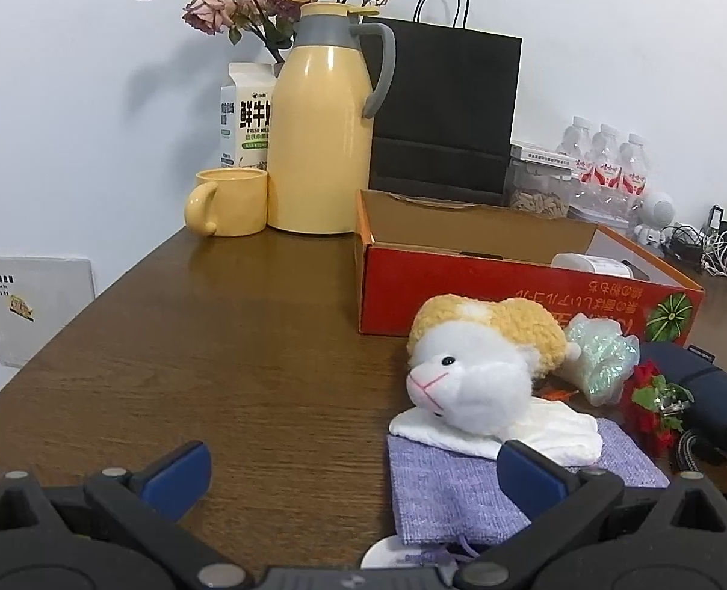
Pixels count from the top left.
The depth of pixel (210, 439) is 225mm.
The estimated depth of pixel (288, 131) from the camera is 535mm.
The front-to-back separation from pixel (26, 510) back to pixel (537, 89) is 662mm.
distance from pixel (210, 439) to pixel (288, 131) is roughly 421mm
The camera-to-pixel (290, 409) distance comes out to 256mm.
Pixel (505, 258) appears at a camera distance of 559mm.
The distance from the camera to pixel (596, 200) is 749mm.
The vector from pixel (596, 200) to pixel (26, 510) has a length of 878mm.
